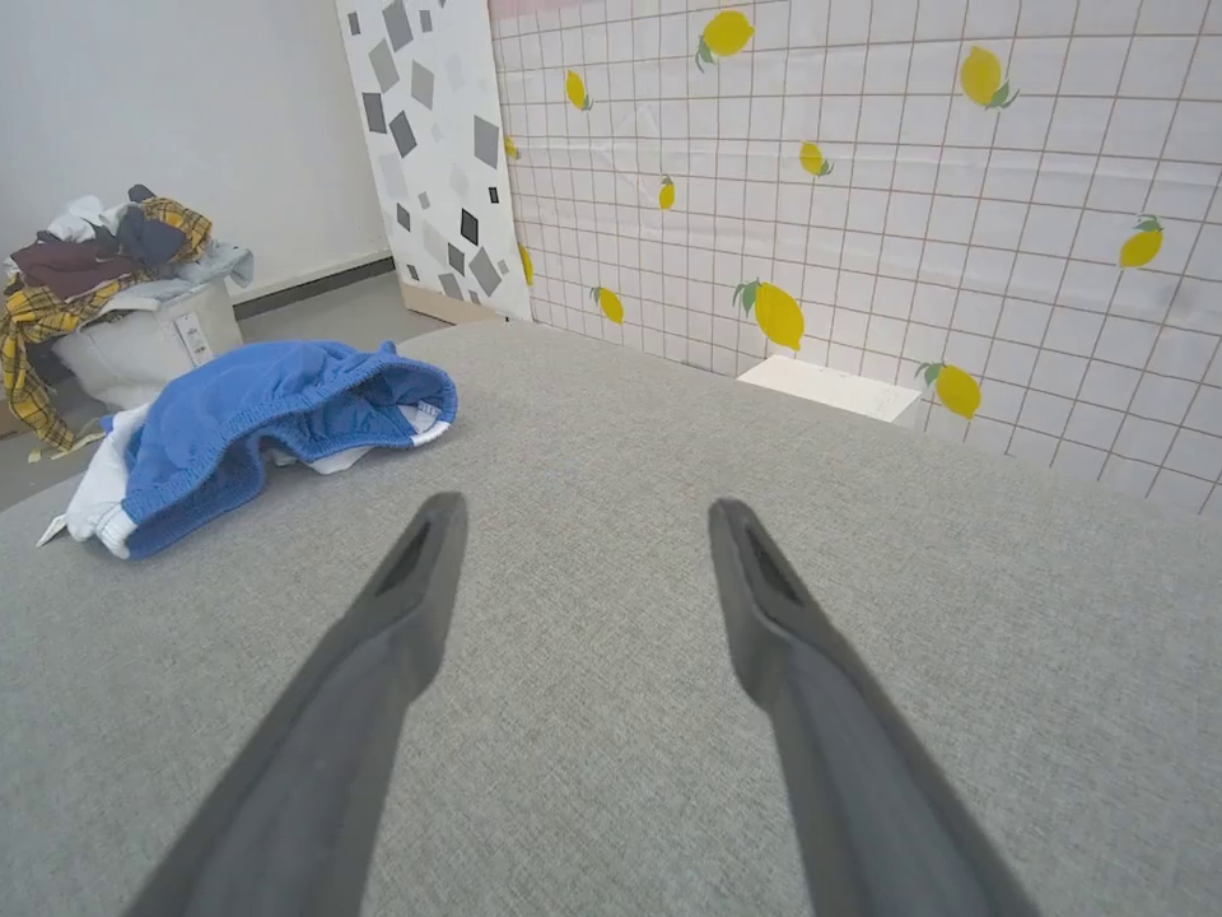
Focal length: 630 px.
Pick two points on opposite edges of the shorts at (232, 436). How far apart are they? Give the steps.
Actual size ≈ 21.9 cm
Edge pixels: (69, 502), (420, 361)
Apparent size = √((420 − 69)² + (502 − 361)²) = 378 px
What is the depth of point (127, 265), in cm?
118.8
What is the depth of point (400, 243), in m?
1.596
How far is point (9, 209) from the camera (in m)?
1.410
